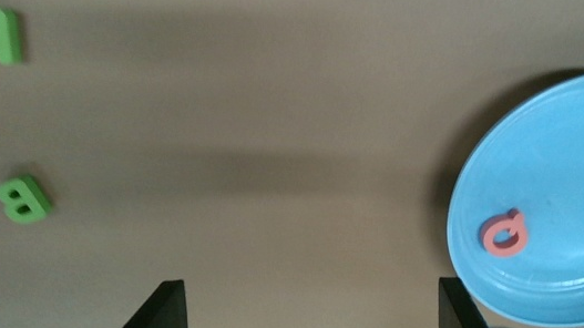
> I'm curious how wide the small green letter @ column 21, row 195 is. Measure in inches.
1.1 in.
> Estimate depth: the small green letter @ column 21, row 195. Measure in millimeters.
282 mm.
